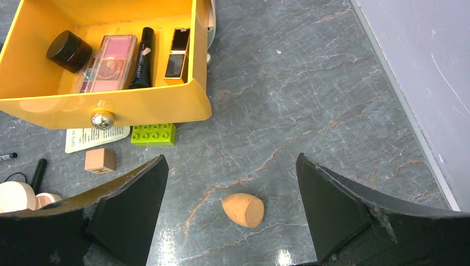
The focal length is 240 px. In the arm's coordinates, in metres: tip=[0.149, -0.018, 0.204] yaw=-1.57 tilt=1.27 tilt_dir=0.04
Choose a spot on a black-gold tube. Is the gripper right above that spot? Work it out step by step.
Black-gold tube: pixel (178, 60)
Going straight down, the gripper lands at: (250, 195)
Error right in the image ≈ -0.076 m
Error up in the image ≈ 0.149 m
Image right, in the arm's axes = (cos(yaw), sin(yaw)) = (cos(-1.57), sin(-1.57)) = (0.001, -1.000)
Image up, in the arm's axes = (-sin(yaw), cos(yaw)) = (1.000, 0.001)
Move = error right · image right + error up · image up = -0.076 · (0.001, -1.000) + 0.149 · (1.000, 0.001) = (0.149, 0.076) m
Goal = tip + move = (0.149, -0.018) + (0.149, 0.076) = (0.298, 0.058) m
Length of the move = √(0.149² + 0.076²) = 0.167 m
Lined up (within 0.02 m)? 0.167 ≥ 0.02, so no
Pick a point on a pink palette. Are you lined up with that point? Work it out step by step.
Pink palette: pixel (110, 61)
Going straight down, the gripper lands at: (250, 195)
Error right in the image ≈ -0.168 m
Error up in the image ≈ 0.158 m
Image right, in the arm's axes = (cos(yaw), sin(yaw)) = (cos(-1.57), sin(-1.57)) = (0.001, -1.000)
Image up, in the arm's axes = (-sin(yaw), cos(yaw)) = (1.000, 0.001)
Move = error right · image right + error up · image up = -0.168 · (0.001, -1.000) + 0.158 · (1.000, 0.001) = (0.158, 0.168) m
Goal = tip + move = (0.149, -0.018) + (0.158, 0.168) = (0.307, 0.150) m
Length of the move = √(0.158² + 0.168²) = 0.231 m
Lined up (within 0.02 m)? 0.231 ≥ 0.02, so no
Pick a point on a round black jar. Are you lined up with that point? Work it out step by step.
Round black jar: pixel (69, 51)
Going straight down, the gripper lands at: (250, 195)
Error right in the image ≈ -0.214 m
Error up in the image ≈ 0.166 m
Image right, in the arm's axes = (cos(yaw), sin(yaw)) = (cos(-1.57), sin(-1.57)) = (0.001, -1.000)
Image up, in the arm's axes = (-sin(yaw), cos(yaw)) = (1.000, 0.001)
Move = error right · image right + error up · image up = -0.214 · (0.001, -1.000) + 0.166 · (1.000, 0.001) = (0.166, 0.214) m
Goal = tip + move = (0.149, -0.018) + (0.166, 0.214) = (0.315, 0.196) m
Length of the move = √(0.166² + 0.214²) = 0.271 m
Lined up (within 0.02 m)? 0.271 ≥ 0.02, so no
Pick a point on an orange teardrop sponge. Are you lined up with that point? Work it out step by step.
Orange teardrop sponge: pixel (244, 209)
Going straight down, the gripper lands at: (250, 195)
Error right in the image ≈ -0.008 m
Error up in the image ≈ -0.017 m
Image right, in the arm's axes = (cos(yaw), sin(yaw)) = (cos(-1.57), sin(-1.57)) = (0.001, -1.000)
Image up, in the arm's axes = (-sin(yaw), cos(yaw)) = (1.000, 0.001)
Move = error right · image right + error up · image up = -0.008 · (0.001, -1.000) + (-0.017) · (1.000, 0.001) = (-0.017, 0.008) m
Goal = tip + move = (0.149, -0.018) + (-0.017, 0.008) = (0.132, -0.010) m
Length of the move = √((-0.017)² + 0.008²) = 0.019 m
Lined up (within 0.02 m)? 0.019 < 0.02, so yes
